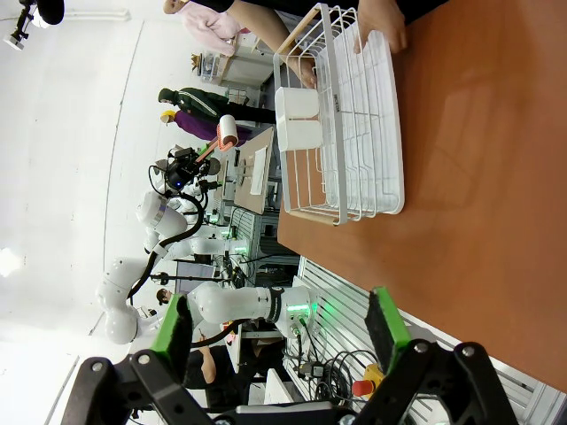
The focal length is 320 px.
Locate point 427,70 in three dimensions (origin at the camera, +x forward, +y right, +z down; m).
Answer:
(0.546, 0.285, -0.295)

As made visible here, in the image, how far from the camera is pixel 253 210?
221.6cm

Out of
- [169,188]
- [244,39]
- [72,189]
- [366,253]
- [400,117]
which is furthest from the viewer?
[72,189]

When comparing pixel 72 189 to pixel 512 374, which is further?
pixel 72 189

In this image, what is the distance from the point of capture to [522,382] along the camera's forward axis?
36.5 centimetres

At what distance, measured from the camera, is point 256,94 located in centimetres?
472.9

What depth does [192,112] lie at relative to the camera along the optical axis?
9.626ft

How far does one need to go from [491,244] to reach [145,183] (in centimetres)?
443.1

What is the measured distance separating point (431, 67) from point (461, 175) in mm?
237

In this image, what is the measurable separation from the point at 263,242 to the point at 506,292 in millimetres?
1889

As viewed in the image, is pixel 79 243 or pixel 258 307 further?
pixel 79 243

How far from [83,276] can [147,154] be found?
2027mm

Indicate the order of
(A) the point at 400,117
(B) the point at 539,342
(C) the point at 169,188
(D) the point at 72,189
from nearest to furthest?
1. (B) the point at 539,342
2. (A) the point at 400,117
3. (C) the point at 169,188
4. (D) the point at 72,189

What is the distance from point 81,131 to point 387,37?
4553 mm

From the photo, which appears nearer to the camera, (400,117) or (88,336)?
(400,117)

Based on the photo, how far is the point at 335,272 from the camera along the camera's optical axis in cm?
86.6

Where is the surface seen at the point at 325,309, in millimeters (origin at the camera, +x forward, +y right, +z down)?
(1009, 135, 295)

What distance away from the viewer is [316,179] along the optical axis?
3.470 feet

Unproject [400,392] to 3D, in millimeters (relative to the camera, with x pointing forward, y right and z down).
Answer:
(85, 36, 54)

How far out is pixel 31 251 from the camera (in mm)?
3692

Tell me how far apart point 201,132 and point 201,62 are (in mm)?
1775

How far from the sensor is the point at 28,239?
3665 mm

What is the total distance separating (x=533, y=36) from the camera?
30.1 centimetres
